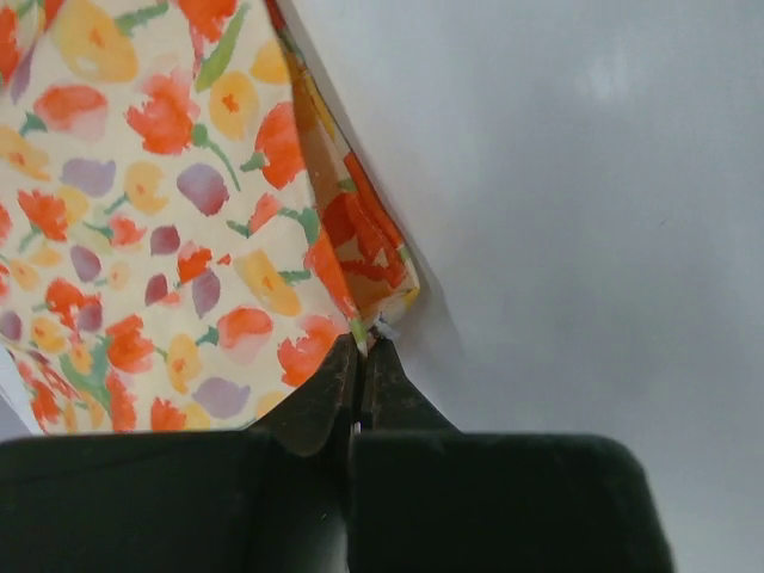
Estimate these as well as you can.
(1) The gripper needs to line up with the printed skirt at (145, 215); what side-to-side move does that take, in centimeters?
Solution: I'd say 8.8 centimeters to the left.
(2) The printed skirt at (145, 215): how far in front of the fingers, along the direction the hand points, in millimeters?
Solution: Approximately 57 millimeters.
